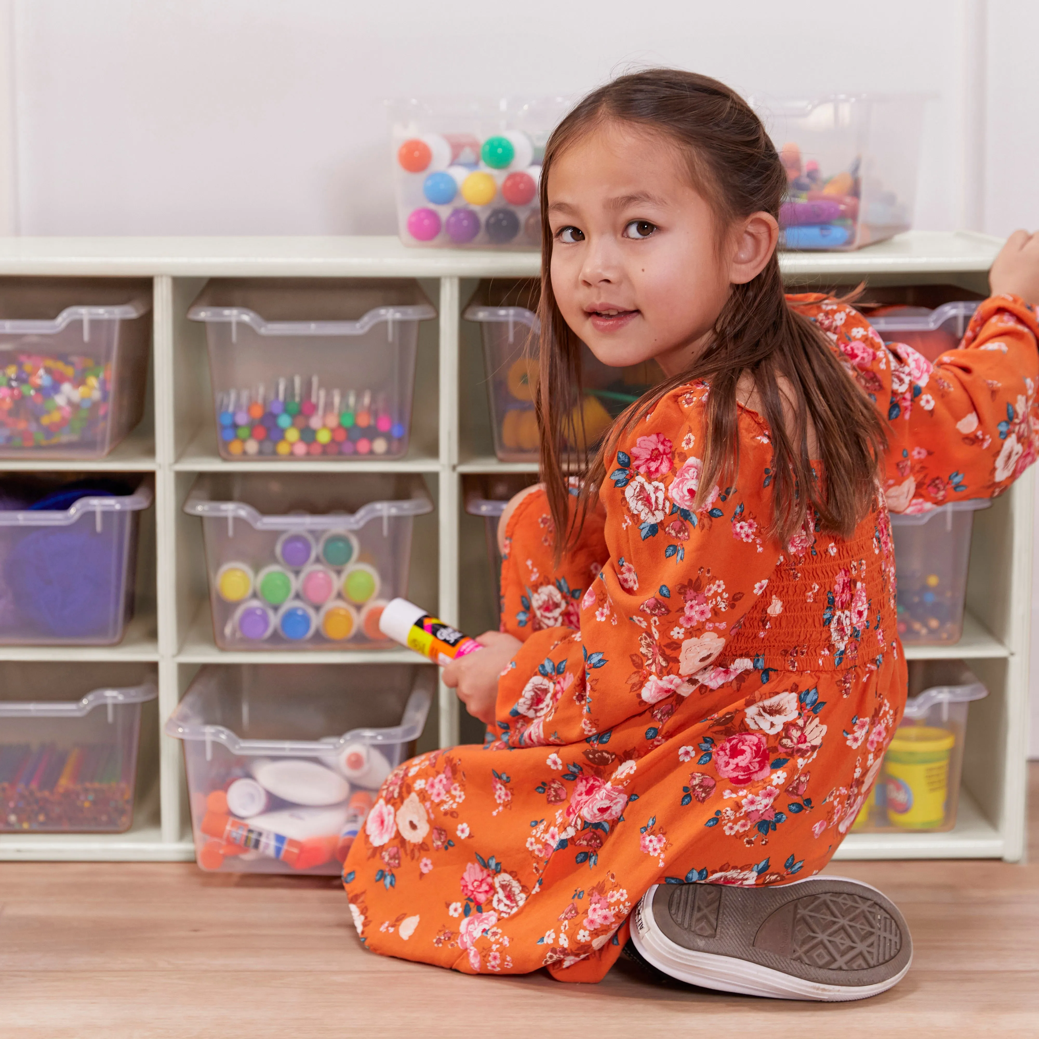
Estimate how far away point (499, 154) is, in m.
2.777
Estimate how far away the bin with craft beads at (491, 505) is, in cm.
288.9
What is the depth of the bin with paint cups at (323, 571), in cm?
282.1
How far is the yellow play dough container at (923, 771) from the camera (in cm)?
285.8
